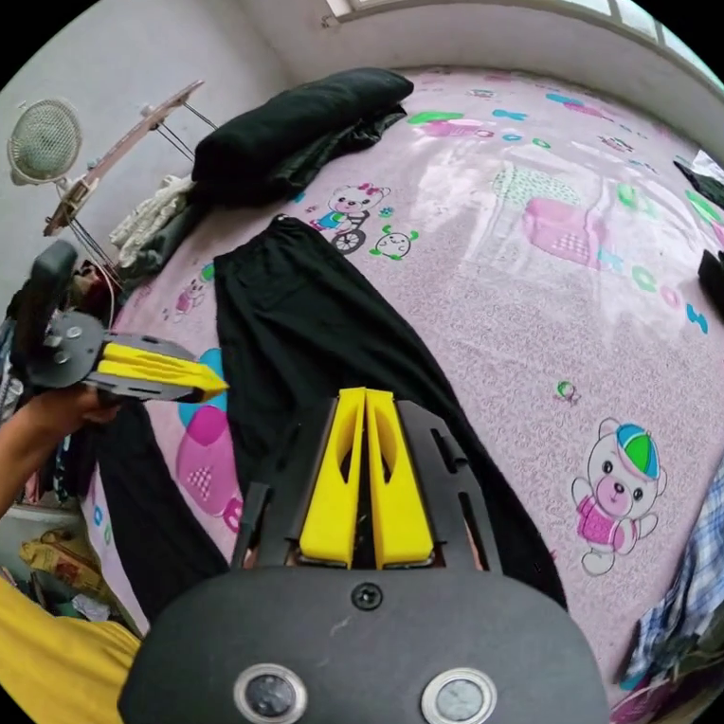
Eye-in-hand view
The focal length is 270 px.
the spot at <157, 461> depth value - 26.4 centimeters
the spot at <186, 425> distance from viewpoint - 27.2 centimeters
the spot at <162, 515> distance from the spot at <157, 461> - 7.1 centimeters
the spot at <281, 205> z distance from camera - 39.5 centimeters
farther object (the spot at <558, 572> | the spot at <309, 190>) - The spot at <309, 190>
